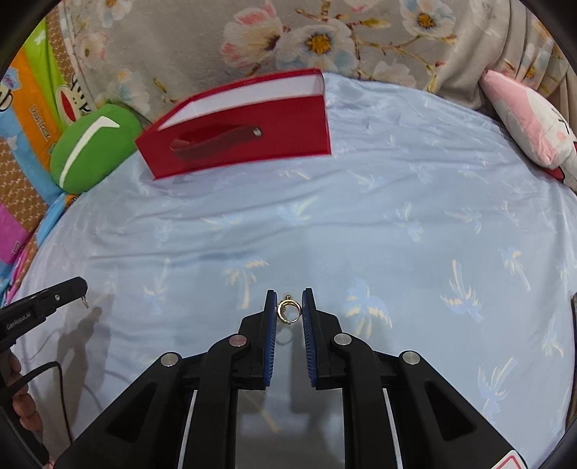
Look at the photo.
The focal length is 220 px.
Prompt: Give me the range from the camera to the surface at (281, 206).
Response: Around 23.2 centimetres.

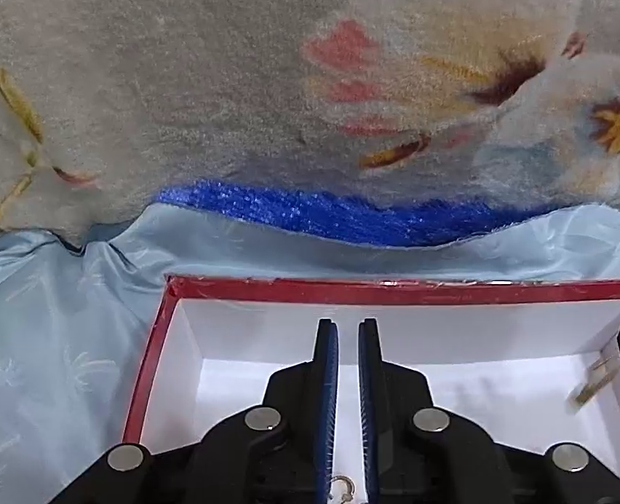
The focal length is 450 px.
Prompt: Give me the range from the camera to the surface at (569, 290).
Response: Around 25.1 centimetres.

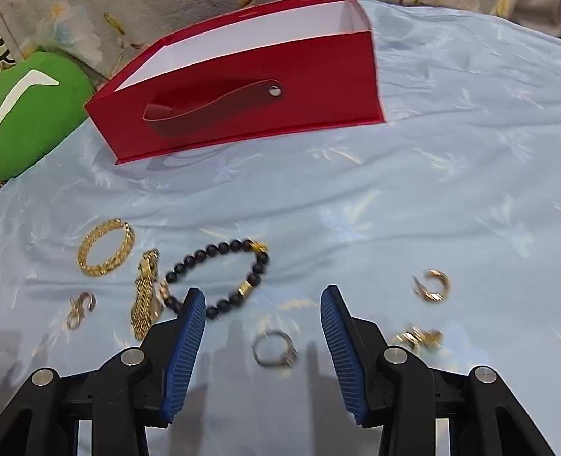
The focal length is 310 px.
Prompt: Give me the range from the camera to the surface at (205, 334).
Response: Around 16.7 centimetres.

